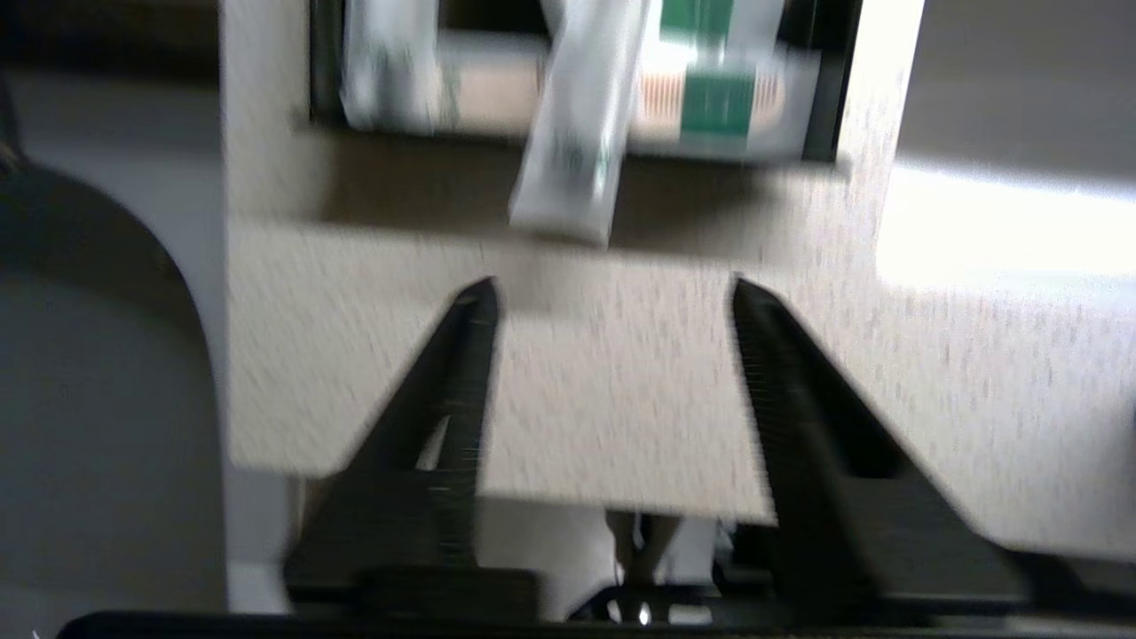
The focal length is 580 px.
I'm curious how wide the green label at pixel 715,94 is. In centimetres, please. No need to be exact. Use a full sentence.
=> From the image, the width of the green label at pixel 715,94 is estimated at 3 centimeters.
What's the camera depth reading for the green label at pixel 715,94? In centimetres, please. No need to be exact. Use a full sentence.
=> The z-distance from the camera to the green label at pixel 715,94 is 24 centimeters.
